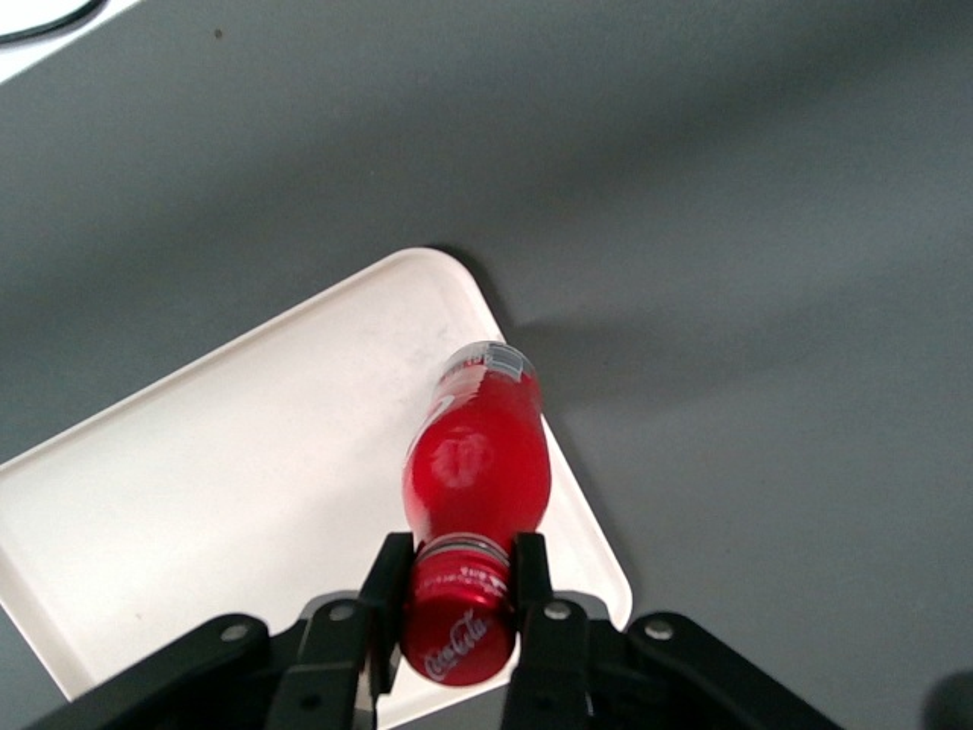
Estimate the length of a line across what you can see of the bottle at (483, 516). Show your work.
True size ≈ 4.1 cm
Endpoints: (403, 497), (536, 529)
Apparent size = √((536 − 403)² + (529 − 497)²) = 137 px
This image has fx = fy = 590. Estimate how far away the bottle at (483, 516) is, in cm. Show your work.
Depth = focal length × true size ÷ apparent size = 590 × 4.1 ÷ 137 = 17.7 cm
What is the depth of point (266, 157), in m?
0.313
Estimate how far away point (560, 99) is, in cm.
30.0
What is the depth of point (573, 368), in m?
0.328
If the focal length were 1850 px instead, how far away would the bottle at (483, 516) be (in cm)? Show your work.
Depth = focal length × true size ÷ apparent size = 1850 × 4.1 ÷ 137 = 55.4 cm
